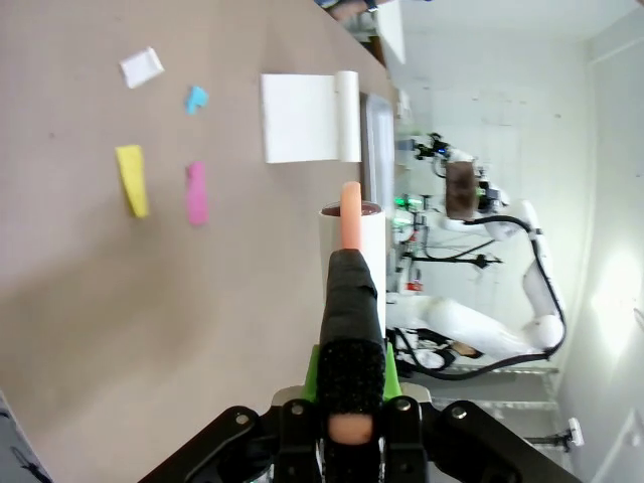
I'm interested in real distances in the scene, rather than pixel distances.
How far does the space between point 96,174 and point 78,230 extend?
0.123 ft

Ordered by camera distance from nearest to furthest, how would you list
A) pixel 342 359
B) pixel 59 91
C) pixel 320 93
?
pixel 342 359 < pixel 59 91 < pixel 320 93

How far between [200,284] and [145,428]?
0.133m

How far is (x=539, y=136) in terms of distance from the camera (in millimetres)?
3216

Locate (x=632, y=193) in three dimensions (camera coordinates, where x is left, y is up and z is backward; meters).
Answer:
(-2.559, 0.441, -2.205)

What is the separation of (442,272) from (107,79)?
3.986 m

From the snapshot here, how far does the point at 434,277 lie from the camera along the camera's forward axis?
3.931 meters

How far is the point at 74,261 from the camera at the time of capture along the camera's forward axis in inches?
7.36

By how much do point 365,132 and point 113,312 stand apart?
0.677 m

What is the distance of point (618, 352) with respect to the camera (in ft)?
7.544

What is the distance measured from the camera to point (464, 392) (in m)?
3.708

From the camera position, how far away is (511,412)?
3362 mm

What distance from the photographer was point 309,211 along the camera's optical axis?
533 millimetres

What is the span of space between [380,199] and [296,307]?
23.30 inches

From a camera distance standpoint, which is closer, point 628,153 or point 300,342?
point 300,342

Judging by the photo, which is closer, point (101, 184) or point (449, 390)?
point (101, 184)

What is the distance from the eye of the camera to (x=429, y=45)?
10.932ft

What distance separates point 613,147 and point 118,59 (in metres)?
3.713

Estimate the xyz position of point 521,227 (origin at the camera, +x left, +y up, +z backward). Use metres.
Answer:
(-0.679, 0.066, -1.116)

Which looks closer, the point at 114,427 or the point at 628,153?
the point at 114,427

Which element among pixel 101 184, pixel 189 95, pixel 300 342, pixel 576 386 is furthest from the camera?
pixel 576 386

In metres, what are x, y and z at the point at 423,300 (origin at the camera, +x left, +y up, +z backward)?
(-0.318, -0.167, -1.113)

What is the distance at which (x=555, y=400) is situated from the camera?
3550mm
